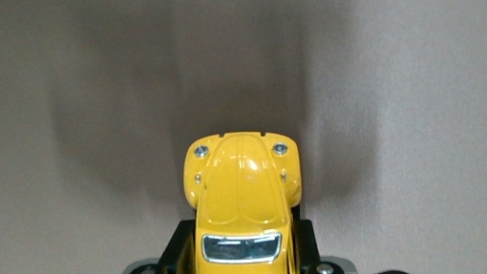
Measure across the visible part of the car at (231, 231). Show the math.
Physical size: about 3.4 cm
Edge pixels: (195, 231), (291, 231)
Size in the image = 291 - 195 = 96 px
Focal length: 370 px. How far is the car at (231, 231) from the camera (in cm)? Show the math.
Distance = focal length * physical size / size in the image = 370 * 3.4 / 96 = 13.1 cm
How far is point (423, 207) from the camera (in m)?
0.162
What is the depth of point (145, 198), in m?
0.166
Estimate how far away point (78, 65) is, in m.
0.157
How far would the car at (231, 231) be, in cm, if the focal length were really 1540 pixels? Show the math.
Distance = focal length * physical size / size in the image = 1540 * 3.4 / 96 = 54.5 cm
